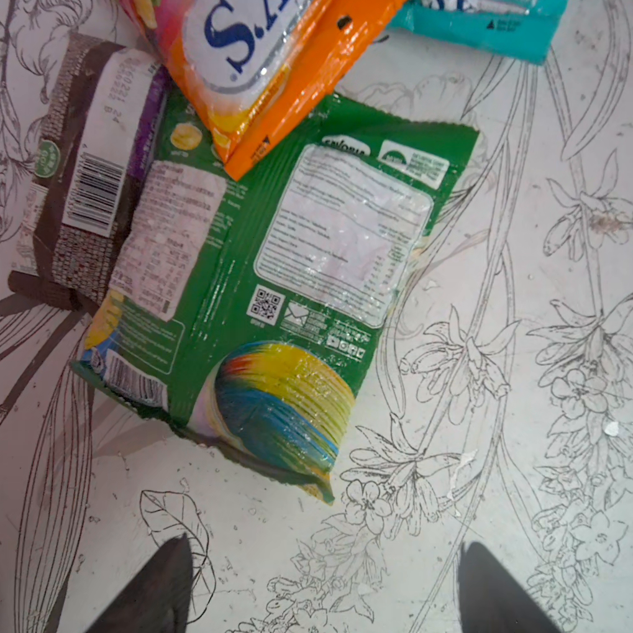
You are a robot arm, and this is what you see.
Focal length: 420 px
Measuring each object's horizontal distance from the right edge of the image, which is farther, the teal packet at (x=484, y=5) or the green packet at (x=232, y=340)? the green packet
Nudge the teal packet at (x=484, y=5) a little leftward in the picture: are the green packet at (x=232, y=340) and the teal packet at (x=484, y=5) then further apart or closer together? closer together
